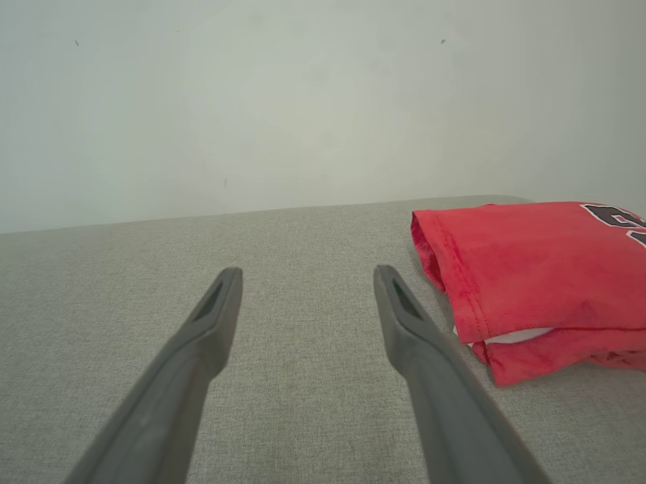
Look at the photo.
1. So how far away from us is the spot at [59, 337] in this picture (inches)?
9.8 inches
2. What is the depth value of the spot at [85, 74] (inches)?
20.8 inches
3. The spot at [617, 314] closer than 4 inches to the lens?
no
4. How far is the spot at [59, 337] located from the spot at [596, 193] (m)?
0.885 metres
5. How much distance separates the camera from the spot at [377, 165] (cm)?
61.9 centimetres
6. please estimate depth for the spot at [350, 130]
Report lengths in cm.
58.8 centimetres
